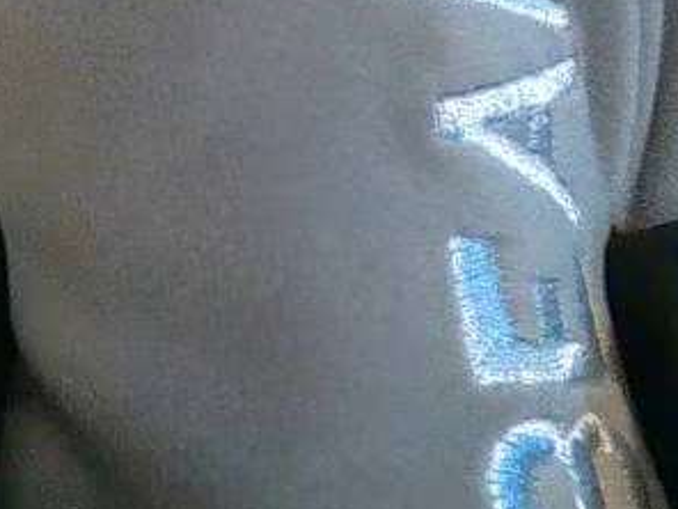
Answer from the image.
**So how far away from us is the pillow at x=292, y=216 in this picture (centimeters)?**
7.0 cm.

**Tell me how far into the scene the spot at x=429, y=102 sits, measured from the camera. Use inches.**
2.9 in, roughly.

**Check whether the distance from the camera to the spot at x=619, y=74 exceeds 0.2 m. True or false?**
false

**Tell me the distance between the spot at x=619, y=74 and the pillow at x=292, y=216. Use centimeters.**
The distance is about 4.5 cm.

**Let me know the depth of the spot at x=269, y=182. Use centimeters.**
It's about 7.0 cm away.

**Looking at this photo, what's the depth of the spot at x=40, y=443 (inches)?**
Looks like 2.9 in.

